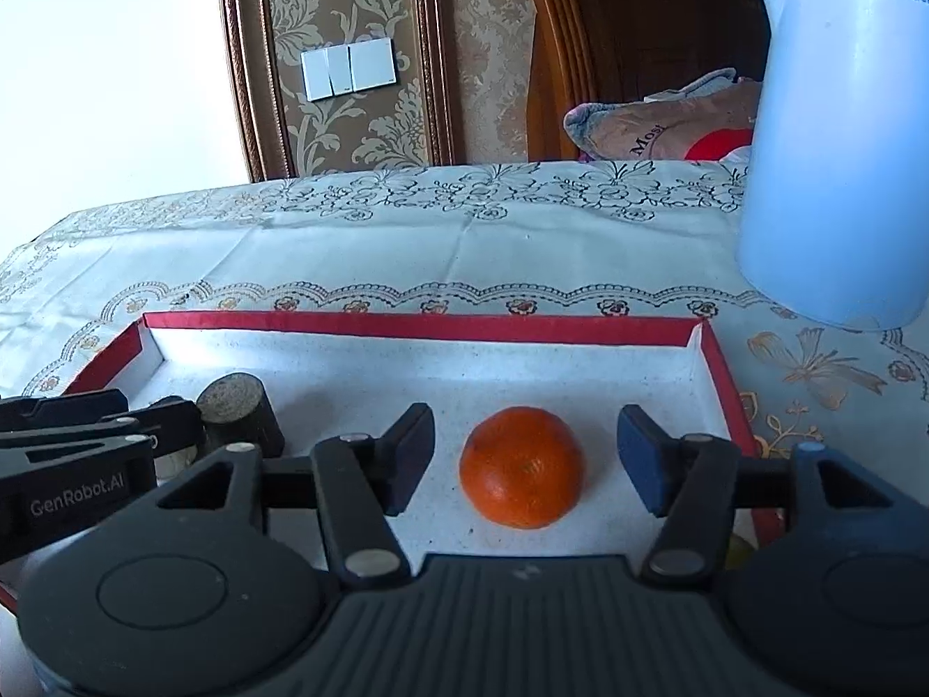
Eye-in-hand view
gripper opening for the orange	1.7 inches
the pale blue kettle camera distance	9.4 inches
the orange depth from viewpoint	6.5 inches
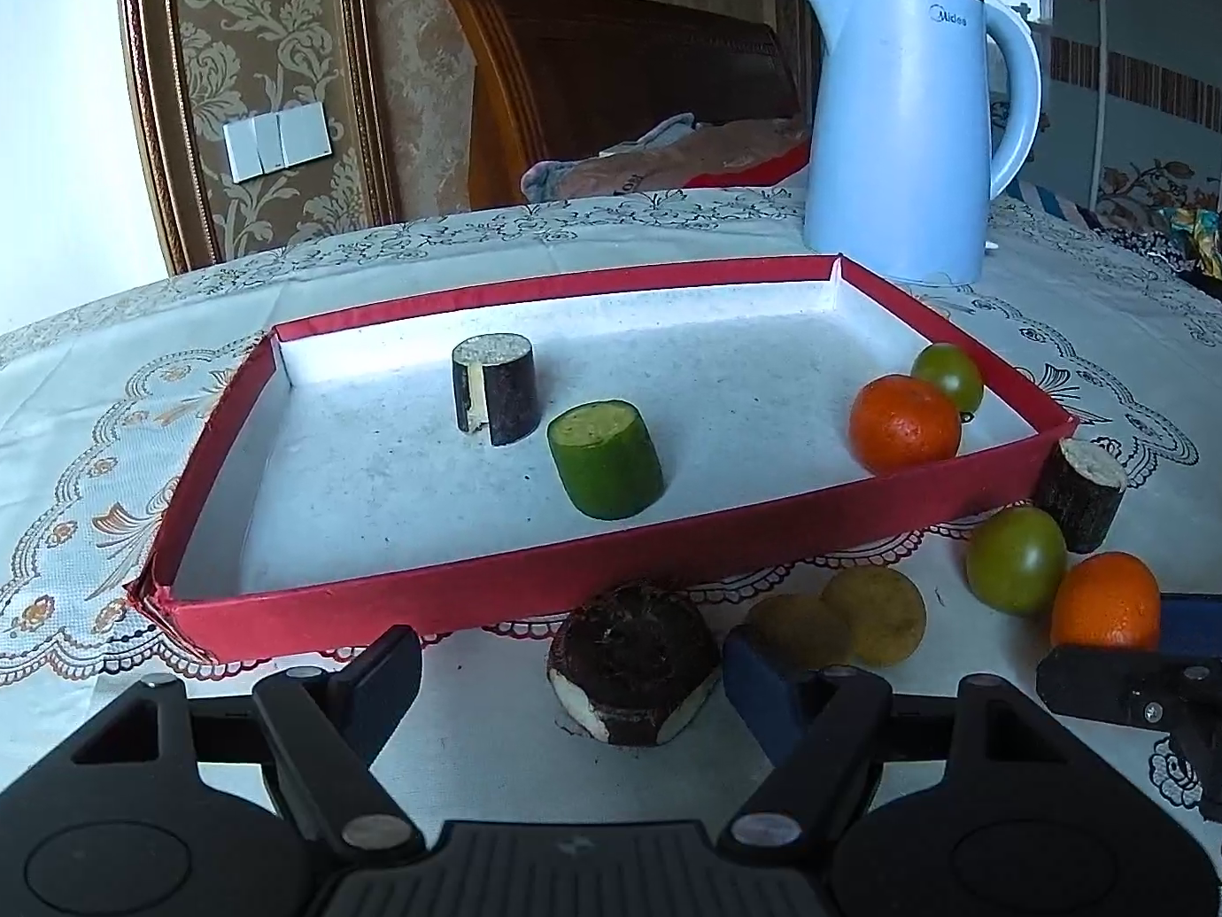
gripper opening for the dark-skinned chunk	1.6 inches
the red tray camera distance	6.9 inches
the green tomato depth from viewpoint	9.7 inches
